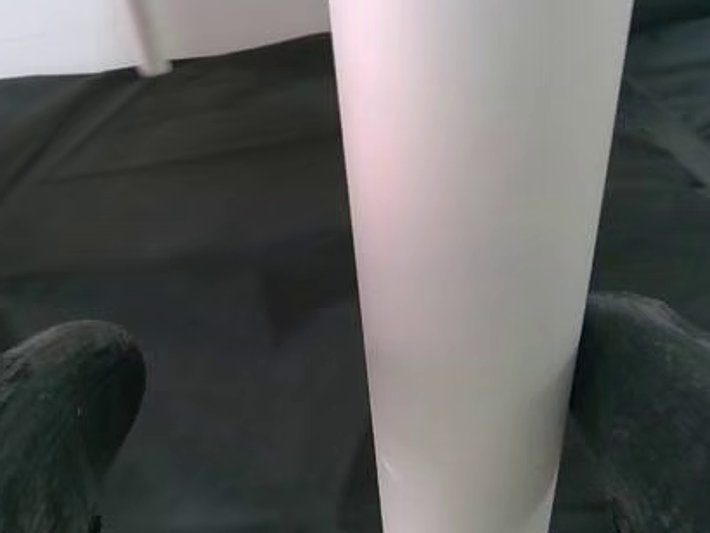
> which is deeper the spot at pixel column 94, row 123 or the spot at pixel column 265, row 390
spot at pixel column 94, row 123
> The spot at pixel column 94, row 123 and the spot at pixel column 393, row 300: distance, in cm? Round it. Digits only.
45
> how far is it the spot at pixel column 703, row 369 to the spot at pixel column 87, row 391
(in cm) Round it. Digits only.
7
